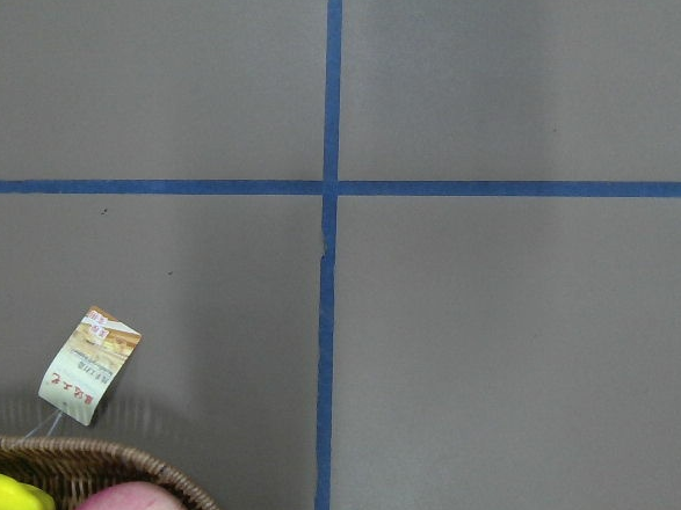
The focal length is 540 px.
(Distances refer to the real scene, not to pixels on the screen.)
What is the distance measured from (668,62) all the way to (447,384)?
253 millimetres

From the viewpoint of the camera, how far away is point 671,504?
0.333 meters

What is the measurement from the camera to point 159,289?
1.217ft

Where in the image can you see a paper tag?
[89, 365]

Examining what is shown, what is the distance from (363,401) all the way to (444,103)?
20.6cm

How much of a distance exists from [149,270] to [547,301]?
0.268m

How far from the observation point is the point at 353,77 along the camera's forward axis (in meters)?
0.366

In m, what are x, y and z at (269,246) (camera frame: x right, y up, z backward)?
(-0.048, 0.006, -0.365)

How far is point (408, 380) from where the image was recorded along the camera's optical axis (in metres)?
0.352

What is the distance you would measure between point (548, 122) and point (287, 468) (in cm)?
28.7

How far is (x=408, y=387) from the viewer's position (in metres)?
0.352

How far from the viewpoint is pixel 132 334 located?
0.369m

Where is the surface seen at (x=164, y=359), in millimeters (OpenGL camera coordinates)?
(-121, -72, -368)

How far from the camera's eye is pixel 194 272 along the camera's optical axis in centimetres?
36.9

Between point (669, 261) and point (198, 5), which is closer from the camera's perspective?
point (669, 261)

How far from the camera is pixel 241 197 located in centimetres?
36.9
